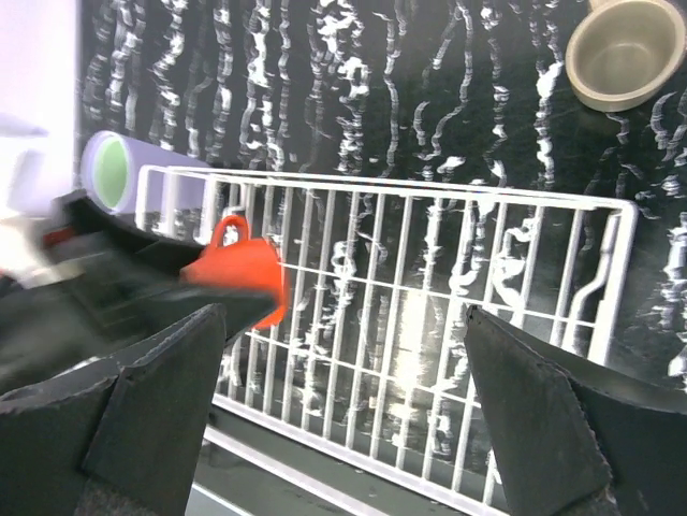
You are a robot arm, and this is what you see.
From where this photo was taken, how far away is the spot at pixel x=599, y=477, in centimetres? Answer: 7.0 centimeters
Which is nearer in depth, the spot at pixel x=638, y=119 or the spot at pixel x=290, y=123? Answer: the spot at pixel x=638, y=119
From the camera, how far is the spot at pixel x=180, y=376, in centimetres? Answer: 11.1 centimeters
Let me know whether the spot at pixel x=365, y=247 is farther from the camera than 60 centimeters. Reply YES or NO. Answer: NO
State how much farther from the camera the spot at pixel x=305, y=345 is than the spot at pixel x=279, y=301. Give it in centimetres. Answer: 20.7 centimeters
